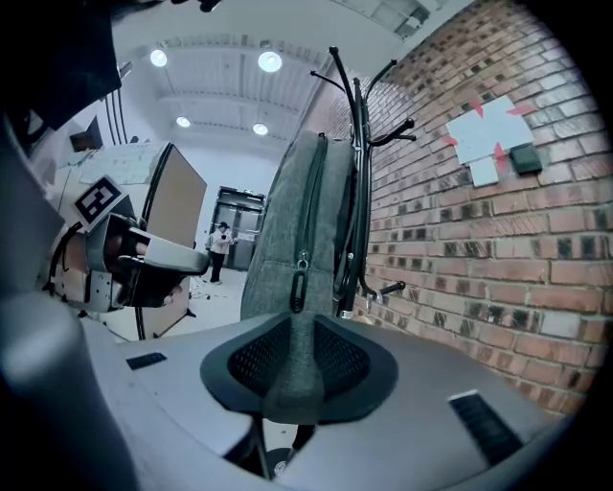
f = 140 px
Input: Give me the depth of the surface at column 283, row 126. Use a full sentence.
Output: The distance between the lens and the surface at column 283, row 126 is 4.29 m.
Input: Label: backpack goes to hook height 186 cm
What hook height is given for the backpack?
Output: 186 cm
Input: Say the depth of the surface at column 431, row 247. Use a full sentence.
Output: The z-distance from the camera to the surface at column 431, row 247 is 0.42 m.
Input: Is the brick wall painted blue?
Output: No, it's reddish-brown.
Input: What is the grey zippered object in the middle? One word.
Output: Backpack
Input: Is it the black coat stand at column 356, row 144 or the surface at column 237, row 247 that's farther from the camera? Use a full sentence.
Output: Of the black coat stand at column 356, row 144 and the surface at column 237, row 247, the one with the larger depth is the surface at column 237, row 247.
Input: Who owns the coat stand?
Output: Can't tell from the photo.
